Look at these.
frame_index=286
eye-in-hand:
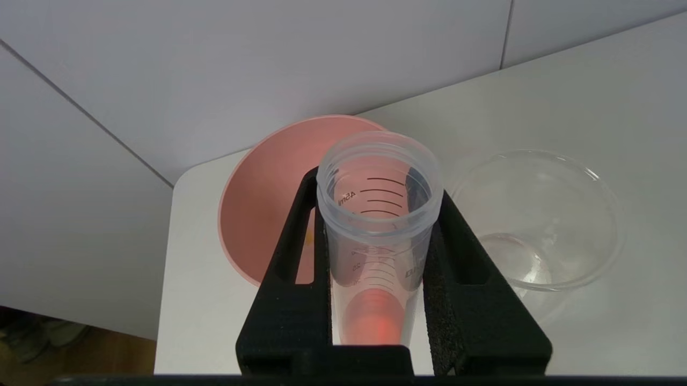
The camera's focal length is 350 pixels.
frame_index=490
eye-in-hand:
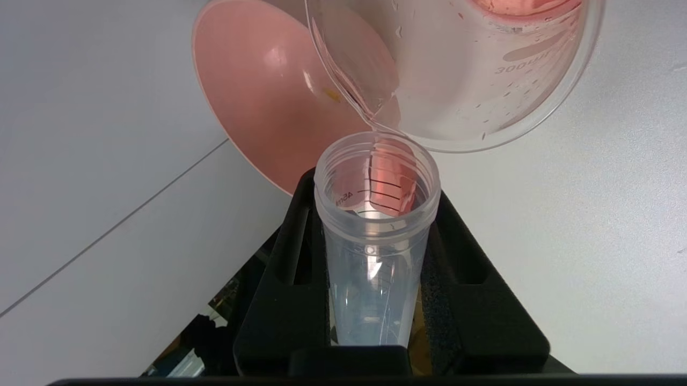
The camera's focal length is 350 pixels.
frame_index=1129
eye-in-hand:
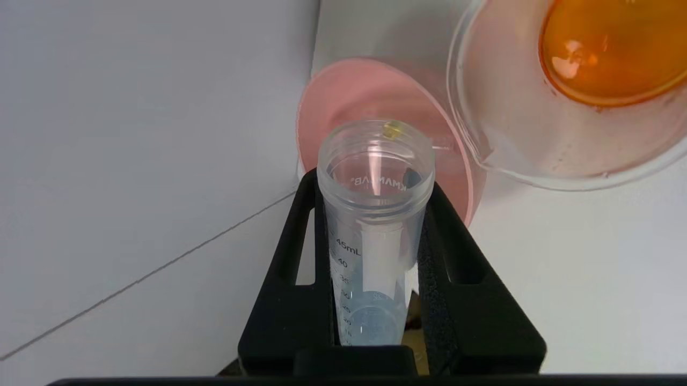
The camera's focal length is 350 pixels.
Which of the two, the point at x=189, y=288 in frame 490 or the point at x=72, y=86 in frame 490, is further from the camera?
the point at x=189, y=288 in frame 490
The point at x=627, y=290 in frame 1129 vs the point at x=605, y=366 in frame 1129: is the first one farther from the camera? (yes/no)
no
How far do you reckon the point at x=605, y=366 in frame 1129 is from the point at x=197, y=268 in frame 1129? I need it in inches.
15.6 inches
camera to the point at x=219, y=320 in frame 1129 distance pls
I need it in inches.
20.9 inches
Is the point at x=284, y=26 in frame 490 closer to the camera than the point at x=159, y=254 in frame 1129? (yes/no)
yes
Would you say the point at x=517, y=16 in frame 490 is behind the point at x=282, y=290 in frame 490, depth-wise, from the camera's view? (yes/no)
yes
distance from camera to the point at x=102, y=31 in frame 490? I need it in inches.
9.1 inches
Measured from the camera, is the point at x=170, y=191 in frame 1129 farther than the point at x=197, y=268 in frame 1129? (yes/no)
no
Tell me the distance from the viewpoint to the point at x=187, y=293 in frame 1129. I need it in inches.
16.4 inches
